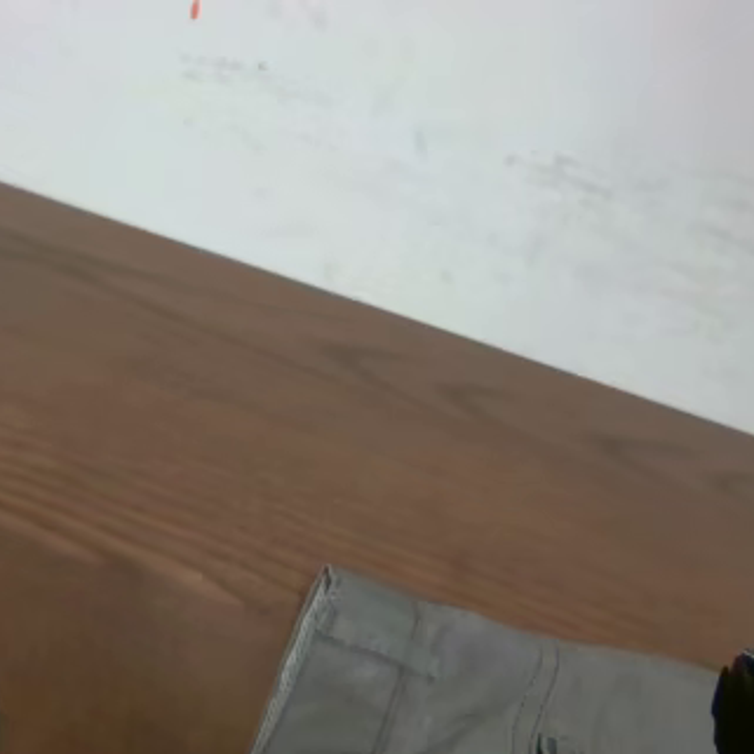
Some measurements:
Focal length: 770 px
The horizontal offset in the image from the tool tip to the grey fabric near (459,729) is 4 centimetres to the right.
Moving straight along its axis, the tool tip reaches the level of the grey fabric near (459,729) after 14 centimetres.
